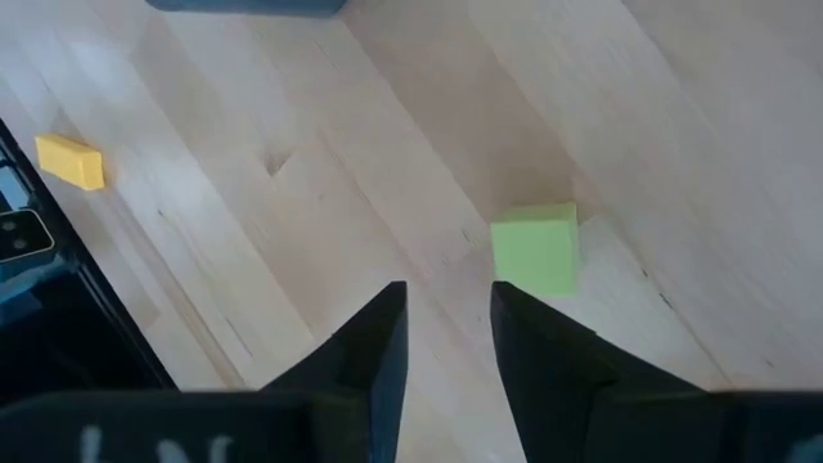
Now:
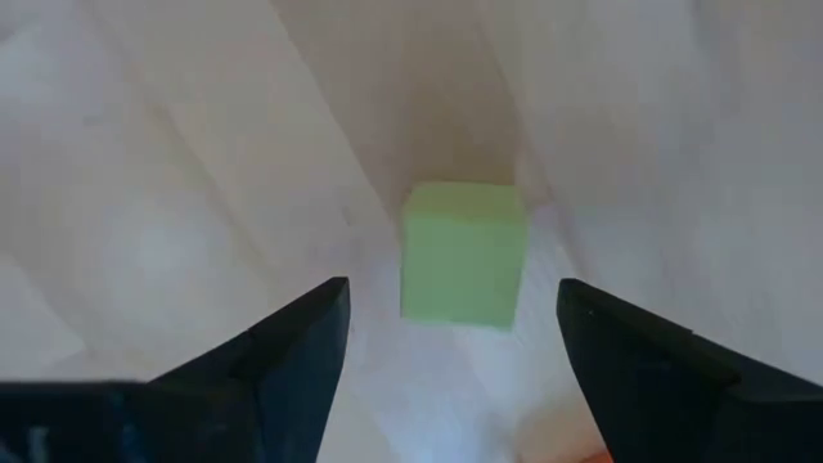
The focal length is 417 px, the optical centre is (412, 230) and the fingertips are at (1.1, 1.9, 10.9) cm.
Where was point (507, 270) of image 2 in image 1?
[568, 255]
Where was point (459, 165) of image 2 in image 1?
[534, 193]
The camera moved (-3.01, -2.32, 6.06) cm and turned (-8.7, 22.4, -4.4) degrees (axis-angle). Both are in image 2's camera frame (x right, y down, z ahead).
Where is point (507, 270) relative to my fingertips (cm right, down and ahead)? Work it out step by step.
Same point in image 1: (568, 255)
Lens distortion: small
Corrected for the turn = (568, 255) rotated by (8.7, -22.4, 4.4) degrees = (398, 196)
Parallax in x = 398 - 507 = -109 px
Pixels from centre = 398 - 412 = -14 px
Depth = (focal length · move right - pixels from centre · move ahead) / parallax = (417 · (-3.01) - (-14) · 6.06) / (-109) = (-1255.17 - (-84.84)) / (-109) = -1170.33 / (-109) = 10.7 cm
Right of the camera = (x - centre x) · depth / focal length = (507 - 412) · 10.7 / 417 = 2.4 cm
Down from the camera = (y - centre y) · depth / focal length = (270 - 230) · 10.7 / 417 = 1.0 cm
From the fingertips = (right, down, depth) - fingertips = (2.4, 1.0, 10.7) - (1.1, 1.9, 10.9) = (1.3, -0.9, -0.2) cm
Between the fingers? yes
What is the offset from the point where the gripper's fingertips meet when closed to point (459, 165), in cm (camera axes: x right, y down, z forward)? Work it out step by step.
Same point in image 1: (534, 193)
Lens distortion: small
Corrected for the turn = (534, 193) rotated by (8.7, -22.4, 4.4) degrees = (373, 133)
Parallax in x = 373 - 459 = -86 px
Pixels from centre = 373 - 412 = -39 px
Depth = (focal length · move right - pixels from centre · move ahead) / parallax = (417 · (-3.01) - (-39) · 6.06) / (-86) = (-1255.17 - (-236.34)) / (-86) = -1018.83 / (-86) = 11.8 cm
Right of the camera = (x - centre x) · depth / focal length = (459 - 412) · 11.8 / 417 = 1.3 cm
Down from the camera = (y - centre y) · depth / focal length = (165 - 230) · 11.8 / 417 = -1.8 cm
From the fingertips = (right, down, depth) - fingertips = (1.3, -1.8, 11.8) - (1.1, 1.9, 10.9) = (0.2, -3.7, 0.9) cm
Between the fingers? no
